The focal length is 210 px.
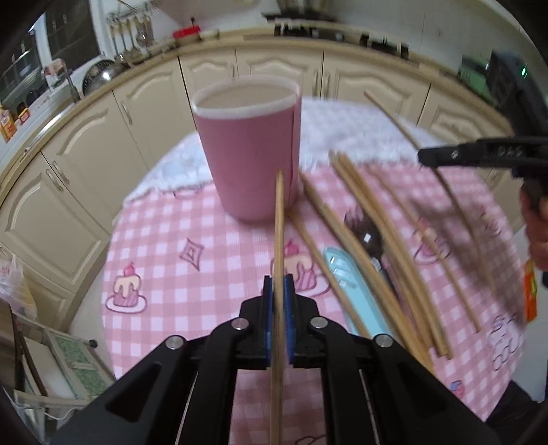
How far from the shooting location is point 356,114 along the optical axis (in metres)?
0.314

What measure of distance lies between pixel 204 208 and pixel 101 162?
0.958 m

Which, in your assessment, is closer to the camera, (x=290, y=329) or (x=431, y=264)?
(x=290, y=329)

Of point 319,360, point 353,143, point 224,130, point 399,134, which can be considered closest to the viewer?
point 319,360

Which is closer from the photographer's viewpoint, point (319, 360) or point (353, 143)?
point (319, 360)

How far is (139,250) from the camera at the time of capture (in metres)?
0.182

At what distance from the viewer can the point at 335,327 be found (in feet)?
0.243

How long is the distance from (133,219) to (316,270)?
207 mm

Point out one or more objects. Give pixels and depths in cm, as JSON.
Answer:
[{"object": "chopstick", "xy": [278, 222], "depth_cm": 13.8}, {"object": "dark fork", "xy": [364, 229], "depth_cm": 18.1}, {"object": "pale blue utensil", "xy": [349, 284], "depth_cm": 15.7}]

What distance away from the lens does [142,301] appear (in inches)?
6.04

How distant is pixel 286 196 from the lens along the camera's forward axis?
186mm

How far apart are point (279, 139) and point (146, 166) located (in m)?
1.172

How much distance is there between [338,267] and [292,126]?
11.4cm

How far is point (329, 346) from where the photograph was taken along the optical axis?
0.209ft

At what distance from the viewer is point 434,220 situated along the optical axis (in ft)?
0.629

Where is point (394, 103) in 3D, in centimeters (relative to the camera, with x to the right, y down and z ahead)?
(43.9, -46.5, 59.0)

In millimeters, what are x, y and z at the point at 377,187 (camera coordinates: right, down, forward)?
(116, -47, 219)

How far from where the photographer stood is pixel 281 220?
0.457ft
